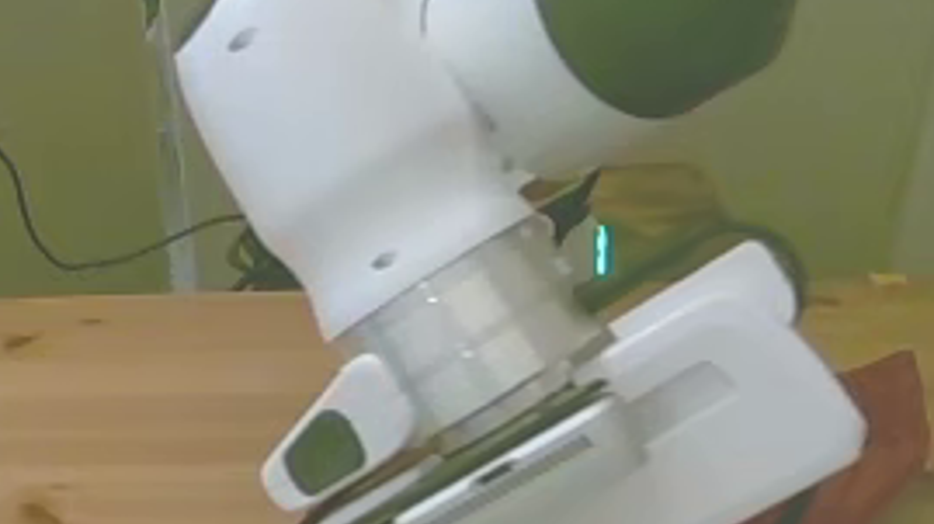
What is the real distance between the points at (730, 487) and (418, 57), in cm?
17.9
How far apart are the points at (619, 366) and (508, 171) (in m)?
0.093
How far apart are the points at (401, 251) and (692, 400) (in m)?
0.109
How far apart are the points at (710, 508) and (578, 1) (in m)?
0.173
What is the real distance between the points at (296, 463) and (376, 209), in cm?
9.5
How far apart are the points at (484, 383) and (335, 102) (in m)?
0.104
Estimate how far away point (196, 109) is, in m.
0.479
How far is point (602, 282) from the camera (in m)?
0.468
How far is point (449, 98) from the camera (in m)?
0.468
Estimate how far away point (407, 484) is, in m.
0.480
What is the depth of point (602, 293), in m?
0.469
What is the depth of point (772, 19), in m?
0.448
